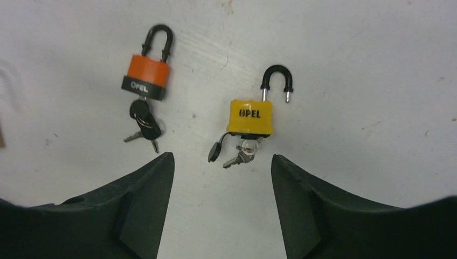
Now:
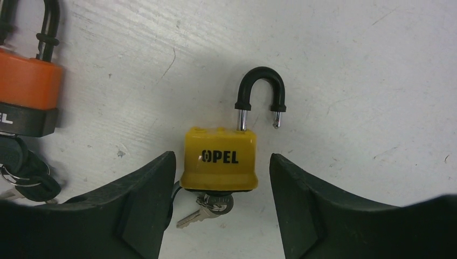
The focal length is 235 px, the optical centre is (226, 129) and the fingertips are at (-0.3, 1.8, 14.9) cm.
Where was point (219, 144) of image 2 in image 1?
[249, 106]
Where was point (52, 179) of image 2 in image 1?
[158, 127]
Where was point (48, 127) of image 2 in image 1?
[161, 96]
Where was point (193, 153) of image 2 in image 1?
[234, 111]
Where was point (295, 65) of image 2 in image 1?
[299, 64]
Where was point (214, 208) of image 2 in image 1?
[246, 153]
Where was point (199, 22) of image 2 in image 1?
[241, 42]
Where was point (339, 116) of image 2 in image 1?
[332, 98]
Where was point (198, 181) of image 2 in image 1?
[236, 127]
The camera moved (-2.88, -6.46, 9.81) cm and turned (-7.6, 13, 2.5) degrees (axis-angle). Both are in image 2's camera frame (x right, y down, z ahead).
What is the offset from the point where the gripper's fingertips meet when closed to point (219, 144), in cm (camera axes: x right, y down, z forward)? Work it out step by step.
Match in image 1: (249, 106)
Lens distortion: small
Corrected for the turn = (249, 106) rotated by (7.6, -13, -2.5) degrees = (194, 74)
Disparity in y = 74 − 144 = -70 px
Pixels from centre = 74 − 129 = -55 px
Depth = (focal length × move down − pixels from centre × move ahead) / disparity = (235 × (-6.46) − (-55) × 9.81) / (-70) = (-1518.1 − (-539.55)) / (-70) = -978.55 / (-70) = 14.0 cm
Right of the camera = (x − centre x) × depth / focal length = (219 − 226) × 14.0 / 235 = -0.4 cm
Down from the camera = (y − centre y) × depth / focal length = (144 − 129) × 14.0 / 235 = 0.9 cm
From the fingertips = (right, down, depth) − fingertips = (-0.4, 0.9, 14.0) − (-0.3, 1.8, 14.9) = (-0.1, -0.9, -0.9) cm
Is that point where the fingertips would close? maybe
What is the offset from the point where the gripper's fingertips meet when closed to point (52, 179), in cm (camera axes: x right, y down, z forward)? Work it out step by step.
Match in image 1: (158, 127)
Lens distortion: small
Corrected for the turn = (158, 127) rotated by (7.6, -13, -2.5) degrees = (93, 98)
Disparity in y = 98 − 179 = -81 px
Pixels from centre = 98 − 129 = -31 px
Depth = (focal length × move down − pixels from centre × move ahead) / disparity = (235 × (-6.46) − (-31) × 9.81) / (-81) = (-1518.1 − (-304.11)) / (-81) = -1213.99 / (-81) = 15.0 cm
Right of the camera ≈ -11.3 cm
Down from the camera ≈ 3.3 cm
From the fingertips = (right, down, depth) − fingertips = (-11.3, 3.3, 15.0) − (-0.3, 1.8, 14.9) = (-11.0, 1.5, 0.1) cm
Is that point where the fingertips would close? no
